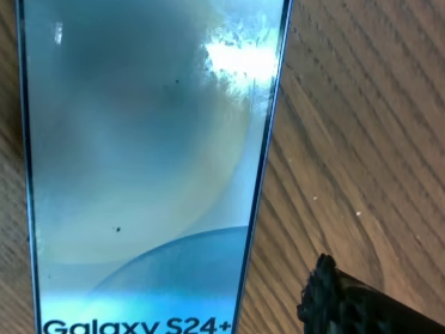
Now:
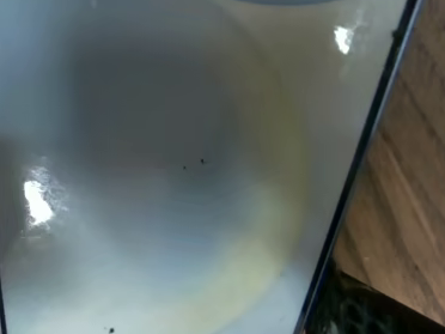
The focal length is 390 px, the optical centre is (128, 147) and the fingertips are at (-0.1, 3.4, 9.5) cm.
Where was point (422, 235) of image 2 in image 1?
[324, 138]
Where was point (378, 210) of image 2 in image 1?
[292, 120]
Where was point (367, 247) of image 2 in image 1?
[289, 150]
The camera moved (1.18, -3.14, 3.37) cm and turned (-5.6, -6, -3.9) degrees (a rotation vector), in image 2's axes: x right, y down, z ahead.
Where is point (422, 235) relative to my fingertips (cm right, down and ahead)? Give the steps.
Match in image 1: (324, 138)
Lens distortion: small
Corrected for the turn = (324, 138) rotated by (5.6, 6, 3.9) degrees = (381, 114)
Parallax in y = 114 - 235 = -121 px
Pixels from centre = 114 - 147 = -33 px
Depth = (focal length · move down - pixels from centre · move ahead) / parallax = (390 · (-3.14) - (-33) · 3.37) / (-121) = (-1224.6 - (-111.21)) / (-121) = -1113.39 / (-121) = 9.2 cm
Right of the camera = (x - centre x) · depth / focal length = (422 - 128) · 9.2 / 390 = 6.9 cm
Down from the camera = (y - centre y) · depth / focal length = (235 - 147) · 9.2 / 390 = 2.1 cm
Offset = (right, down, depth) - fingertips = (6.9, 2.1, 9.2) - (-0.1, 3.4, 9.5) = (7.0, -1.3, -0.3) cm
Would the fingertips close on that exact spot? no
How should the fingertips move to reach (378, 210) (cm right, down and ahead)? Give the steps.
Match in image 1: (292, 120)
Lens distortion: small
Corrected for the turn = (292, 120) rotated by (5.6, 6, 3.9) degrees = (347, 92)
Parallax in y = 92 - 210 = -118 px
Pixels from centre = 92 - 147 = -55 px
Depth = (focal length · move down - pixels from centre · move ahead) / parallax = (390 · (-3.14) - (-55) · 3.37) / (-118) = (-1224.6 - (-185.35)) / (-118) = -1039.25 / (-118) = 8.8 cm
Right of the camera = (x - centre x) · depth / focal length = (378 - 128) · 8.8 / 390 = 5.6 cm
Down from the camera = (y - centre y) · depth / focal length = (210 - 147) · 8.8 / 390 = 1.4 cm
Offset = (right, down, depth) - fingertips = (5.6, 1.4, 8.8) - (-0.1, 3.4, 9.5) = (5.7, -2.0, -0.7) cm
Would the fingertips close on that exact spot? no
